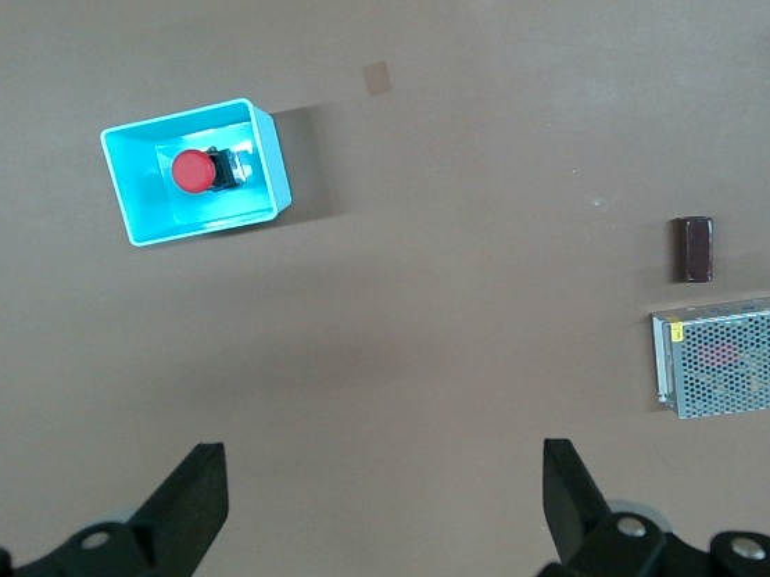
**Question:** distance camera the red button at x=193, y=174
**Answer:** 48.2 centimeters

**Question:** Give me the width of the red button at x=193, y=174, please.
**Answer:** 3.8 centimeters

